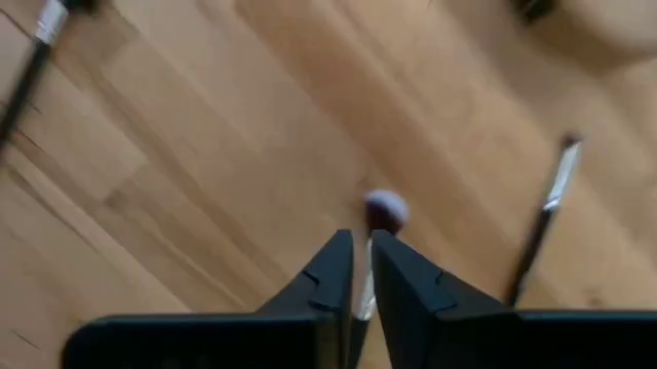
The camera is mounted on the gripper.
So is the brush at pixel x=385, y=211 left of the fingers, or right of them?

right

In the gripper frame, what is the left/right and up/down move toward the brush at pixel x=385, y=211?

right 0.8 inches, down 1.0 inches

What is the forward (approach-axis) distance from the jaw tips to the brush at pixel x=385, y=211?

3.1 inches

